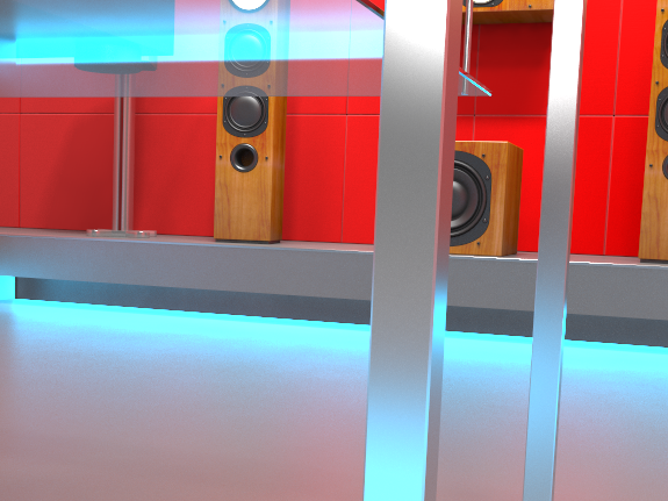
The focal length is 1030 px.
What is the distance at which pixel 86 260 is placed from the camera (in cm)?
355

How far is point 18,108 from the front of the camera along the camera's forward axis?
14.9ft

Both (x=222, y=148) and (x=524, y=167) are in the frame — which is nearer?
(x=222, y=148)

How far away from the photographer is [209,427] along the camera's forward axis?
1.72m

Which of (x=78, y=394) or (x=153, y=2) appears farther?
(x=78, y=394)

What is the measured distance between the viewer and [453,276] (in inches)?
124

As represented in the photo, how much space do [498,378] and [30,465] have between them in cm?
127

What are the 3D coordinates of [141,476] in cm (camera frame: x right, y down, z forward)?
(-26, 31, 138)

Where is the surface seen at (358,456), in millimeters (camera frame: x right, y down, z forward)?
(37, 314, 1559)

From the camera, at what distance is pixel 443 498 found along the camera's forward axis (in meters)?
1.34

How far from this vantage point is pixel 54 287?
3823mm

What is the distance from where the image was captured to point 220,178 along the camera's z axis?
11.9ft

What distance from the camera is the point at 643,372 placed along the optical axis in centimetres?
260

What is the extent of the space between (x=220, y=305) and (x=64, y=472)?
2.23 metres

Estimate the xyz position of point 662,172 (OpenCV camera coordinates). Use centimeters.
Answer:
(101, -24, 323)

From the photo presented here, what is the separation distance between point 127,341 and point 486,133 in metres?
1.74

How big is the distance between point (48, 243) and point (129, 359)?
1.29 meters

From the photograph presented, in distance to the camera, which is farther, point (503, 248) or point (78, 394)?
point (503, 248)

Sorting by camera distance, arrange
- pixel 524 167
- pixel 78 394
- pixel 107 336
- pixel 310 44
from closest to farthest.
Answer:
1. pixel 310 44
2. pixel 78 394
3. pixel 107 336
4. pixel 524 167

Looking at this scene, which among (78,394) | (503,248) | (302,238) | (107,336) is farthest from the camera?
(302,238)

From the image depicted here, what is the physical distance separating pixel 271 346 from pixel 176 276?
771 mm

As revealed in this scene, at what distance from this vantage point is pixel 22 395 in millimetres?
1927

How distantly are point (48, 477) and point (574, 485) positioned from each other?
2.39 ft
